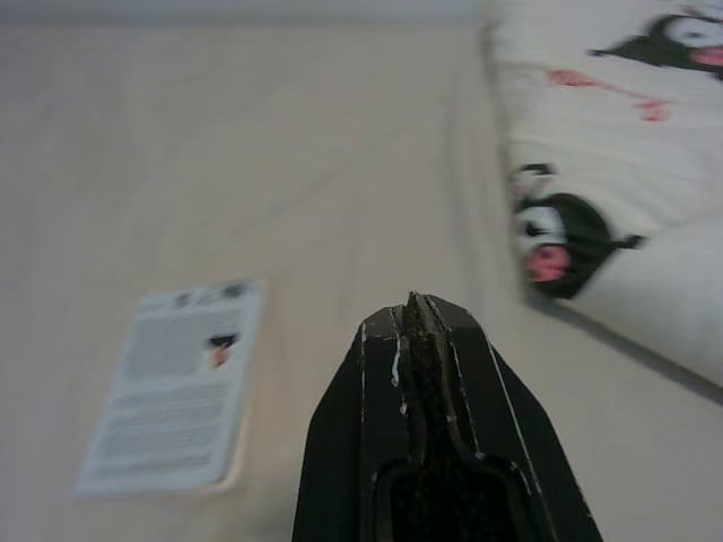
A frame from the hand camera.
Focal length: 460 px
Q1. From the camera, how far is pixel [269, 230]?
Options: 0.473m | 0.296m
A1. 0.473m

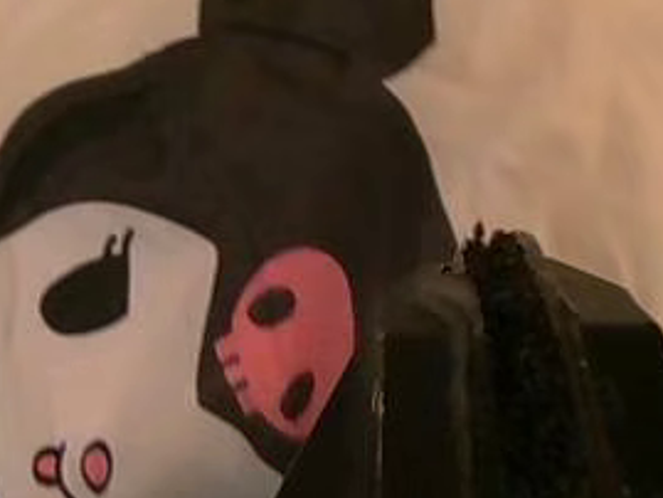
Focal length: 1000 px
Q2. From the camera, how far is pixel [203, 38]?
Options: 0.198m | 0.106m
A2. 0.198m

